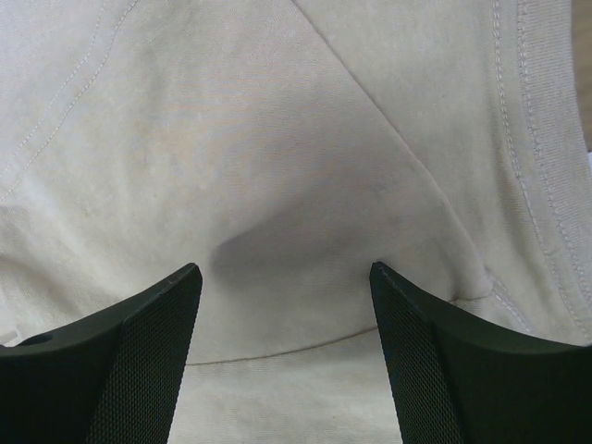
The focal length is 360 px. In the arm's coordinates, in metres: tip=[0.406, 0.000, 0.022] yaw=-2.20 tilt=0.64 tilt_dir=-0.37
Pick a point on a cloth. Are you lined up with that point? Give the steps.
Cloth: pixel (282, 145)
Where the gripper would land if lowered straight down: (288, 264)
Error right in the picture ≈ -0.001 m
Error up in the picture ≈ 0.050 m
Picture right, in the arm's axes = (cos(yaw), sin(yaw)) = (cos(-2.20), sin(-2.20)) = (-0.589, -0.808)
Picture up, in the arm's axes = (-sin(yaw), cos(yaw)) = (0.808, -0.589)
Move = error right × picture right + error up × picture up = -0.001 × (-0.589, -0.808) + 0.050 × (0.808, -0.589) = (0.041, -0.029) m
New position = tip + move = (0.406, 0.000) + (0.041, -0.029) = (0.447, -0.029) m
Length of the move = √(0.041² + (-0.029)²) = 0.050 m
Lined up (within 0.02 m)? 0.050 ≥ 0.02, so no
